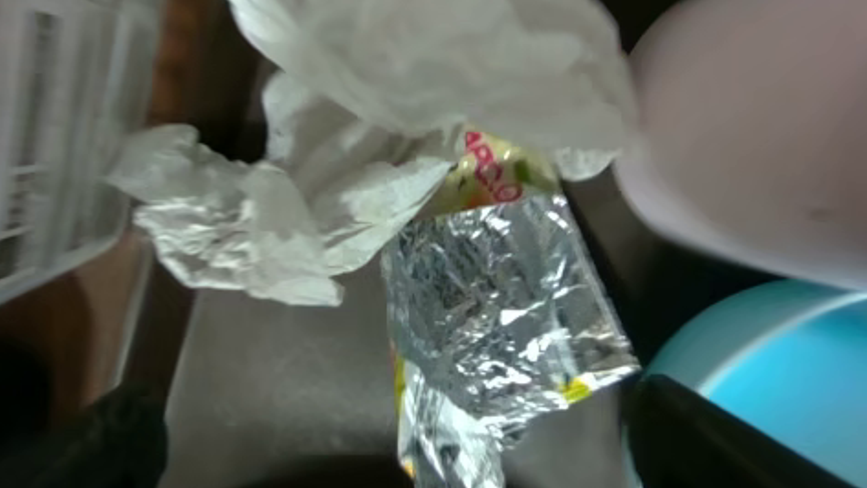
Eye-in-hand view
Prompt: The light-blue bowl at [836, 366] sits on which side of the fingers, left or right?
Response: right

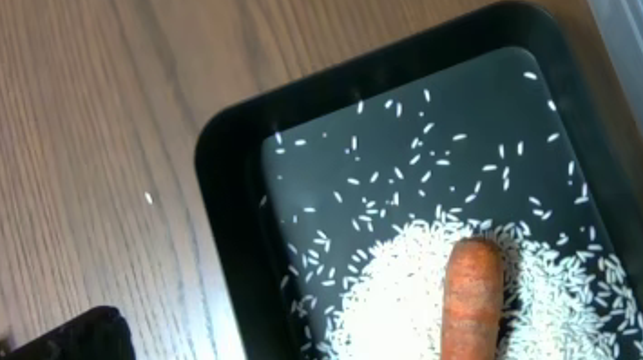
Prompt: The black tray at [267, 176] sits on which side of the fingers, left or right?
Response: left

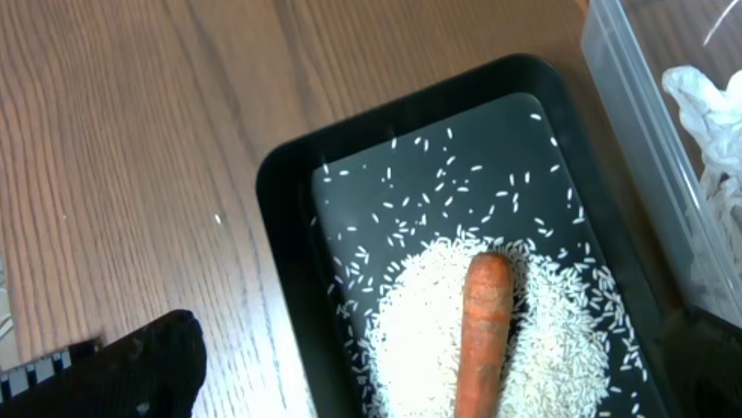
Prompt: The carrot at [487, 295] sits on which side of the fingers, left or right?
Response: right

